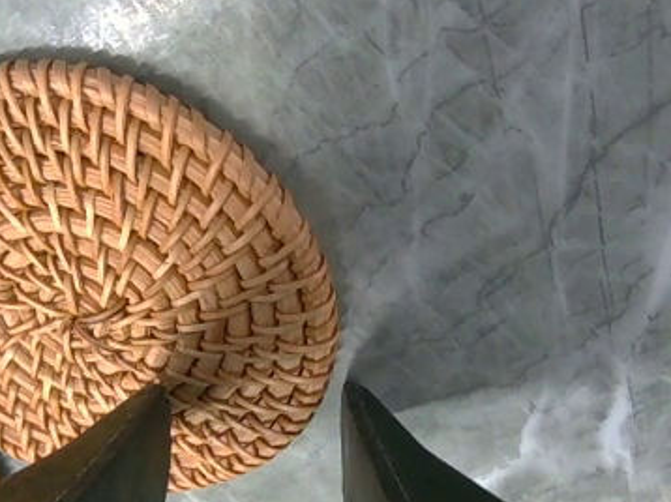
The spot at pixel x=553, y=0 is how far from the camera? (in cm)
10.7
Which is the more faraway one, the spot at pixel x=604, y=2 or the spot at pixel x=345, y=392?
spot at pixel x=345, y=392
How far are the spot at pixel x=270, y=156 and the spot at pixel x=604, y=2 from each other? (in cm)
5.4
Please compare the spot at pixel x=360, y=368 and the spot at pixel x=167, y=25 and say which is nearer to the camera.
spot at pixel x=167, y=25
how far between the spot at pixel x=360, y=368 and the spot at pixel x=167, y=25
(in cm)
7.2
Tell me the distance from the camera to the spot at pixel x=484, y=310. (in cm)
13.4
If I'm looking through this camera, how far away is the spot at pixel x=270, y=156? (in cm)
12.4
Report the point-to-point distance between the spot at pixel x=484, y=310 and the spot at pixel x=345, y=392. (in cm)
2.9
